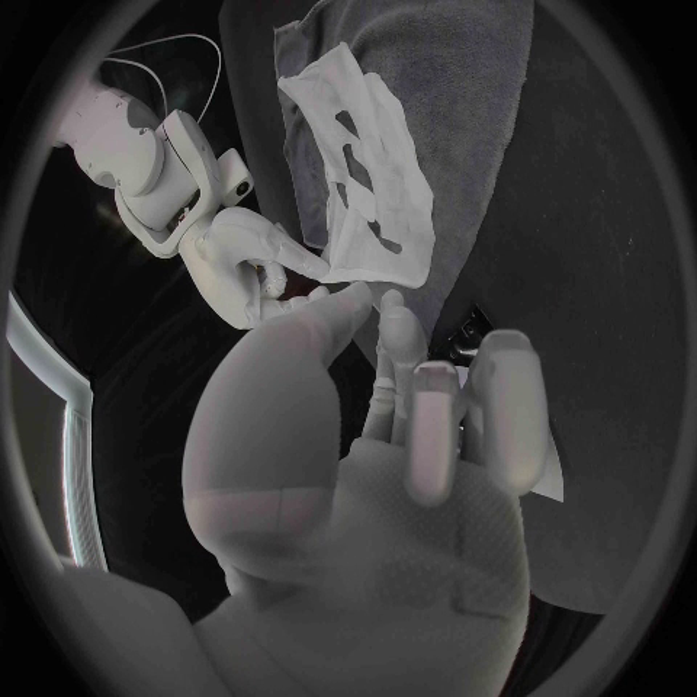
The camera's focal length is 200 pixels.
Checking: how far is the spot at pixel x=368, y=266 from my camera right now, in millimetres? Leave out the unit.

224

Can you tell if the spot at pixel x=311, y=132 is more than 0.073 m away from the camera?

yes

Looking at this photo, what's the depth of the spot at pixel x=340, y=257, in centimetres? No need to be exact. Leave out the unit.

25

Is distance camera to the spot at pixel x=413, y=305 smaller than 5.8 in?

no

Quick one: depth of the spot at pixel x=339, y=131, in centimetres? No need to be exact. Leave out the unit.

15

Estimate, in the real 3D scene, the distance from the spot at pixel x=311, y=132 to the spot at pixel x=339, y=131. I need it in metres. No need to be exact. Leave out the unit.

0.06

